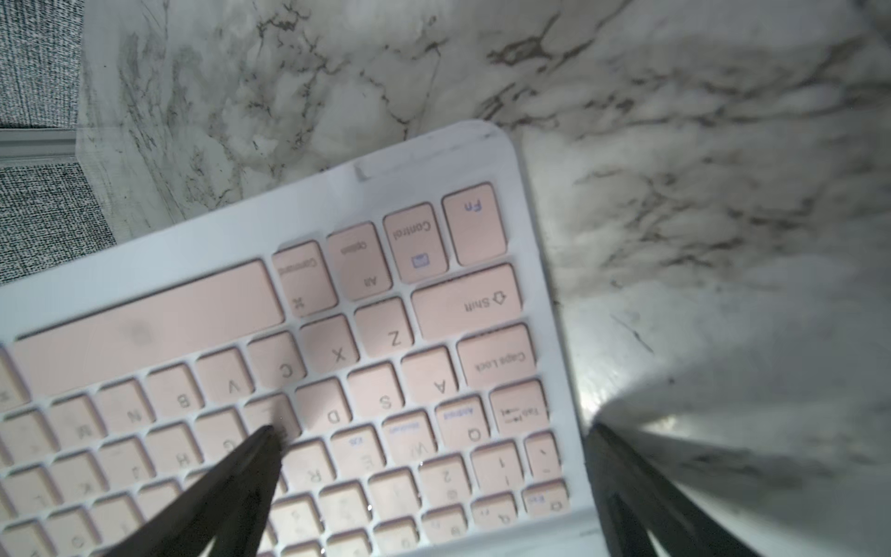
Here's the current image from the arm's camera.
[request] Tell me the gap between the fingertips and the pink keyboard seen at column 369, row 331.
[reply] 4.0cm
